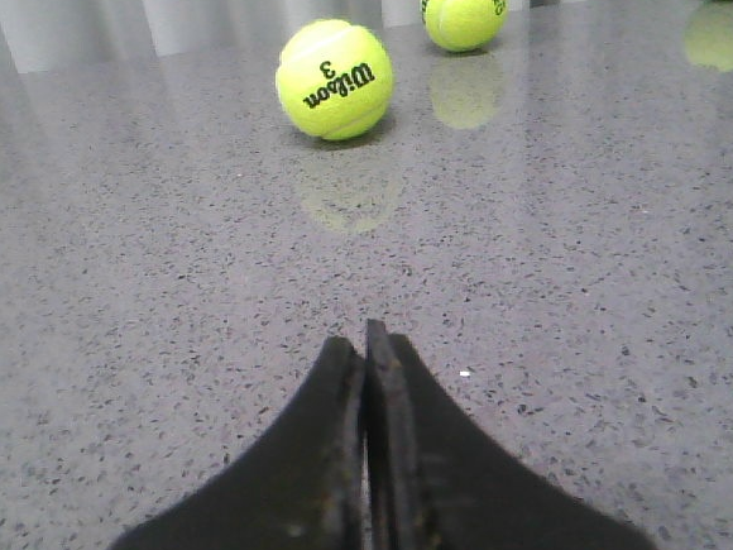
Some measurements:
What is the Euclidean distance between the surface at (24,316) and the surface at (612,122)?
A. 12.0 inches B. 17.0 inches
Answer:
A
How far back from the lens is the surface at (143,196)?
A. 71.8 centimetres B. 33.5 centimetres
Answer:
B
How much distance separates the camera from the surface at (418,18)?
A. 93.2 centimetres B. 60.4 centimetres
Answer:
B
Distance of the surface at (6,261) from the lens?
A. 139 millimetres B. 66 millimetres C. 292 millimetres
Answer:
C
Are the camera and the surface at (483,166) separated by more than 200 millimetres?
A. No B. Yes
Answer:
B
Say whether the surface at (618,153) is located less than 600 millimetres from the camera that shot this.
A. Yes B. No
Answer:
A
